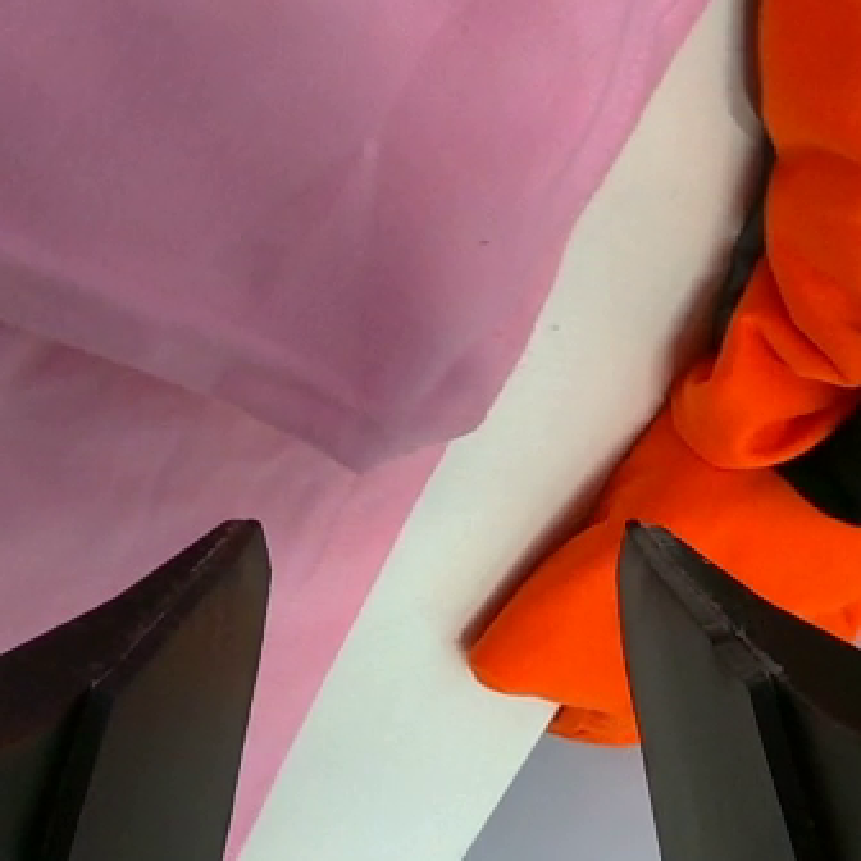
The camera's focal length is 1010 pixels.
Q: How far is it, along the gripper's heading, from the fingertips to the pink cloth near (83, 134)? Answer in a sentence.
A: The forward distance from the fingertips along the approach axis to the pink cloth near (83, 134) is 0.023 m.
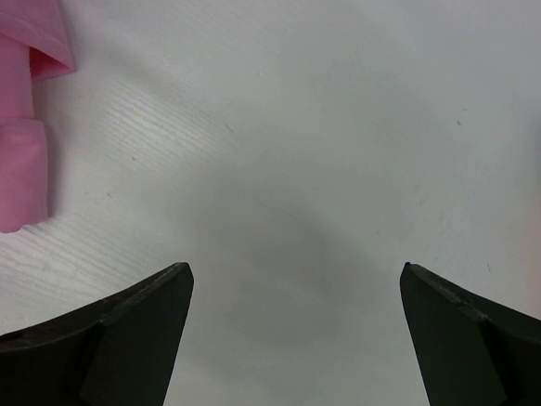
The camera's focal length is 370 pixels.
Q: How far is it, along the gripper's heading, from the fingertips to the pink cloth near (33, 45)? Answer in a sentence.
A: The forward distance from the fingertips along the approach axis to the pink cloth near (33, 45) is 0.094 m.
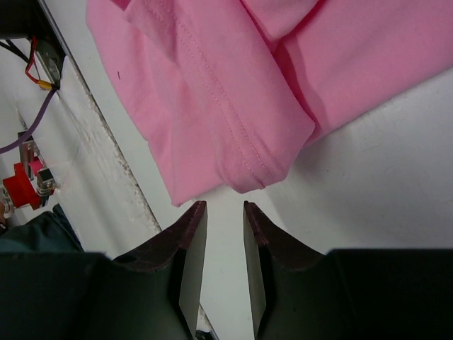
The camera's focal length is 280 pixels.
Q: How far is it, along the gripper's heading, from the fingertips to the pink cloth near (228, 84)? Answer in a sentence.
A: The forward distance from the fingertips along the approach axis to the pink cloth near (228, 84) is 0.043 m.
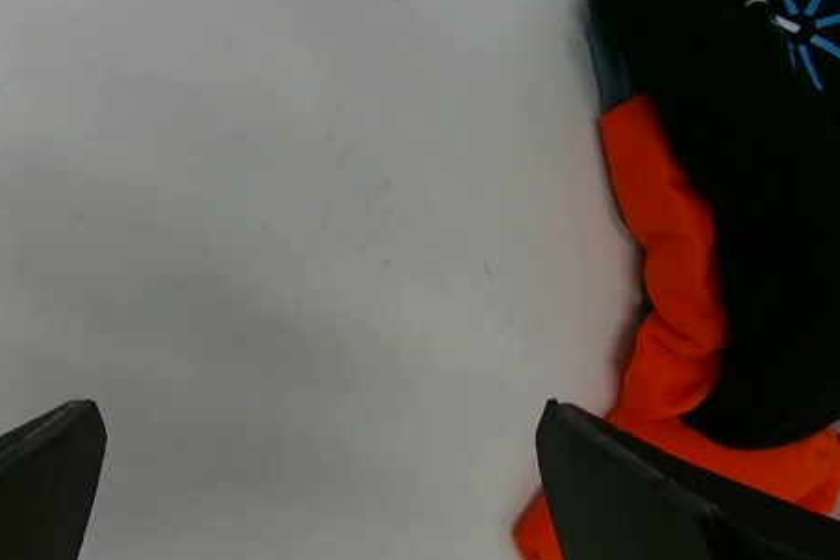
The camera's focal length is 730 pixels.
Q: How far is it, along the gripper's heading, from the fingertips to the black t-shirt near (759, 13)? Answer in a sentence.
A: The forward distance from the fingertips along the approach axis to the black t-shirt near (759, 13) is 0.205 m.
